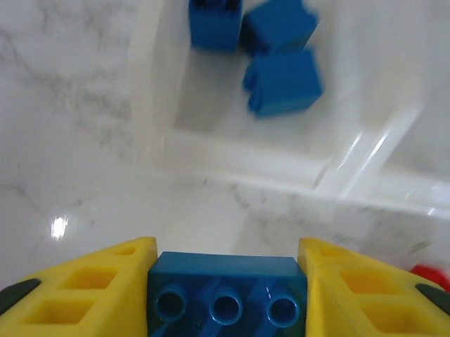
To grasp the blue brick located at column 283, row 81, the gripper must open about 47mm.
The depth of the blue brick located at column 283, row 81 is 166mm.
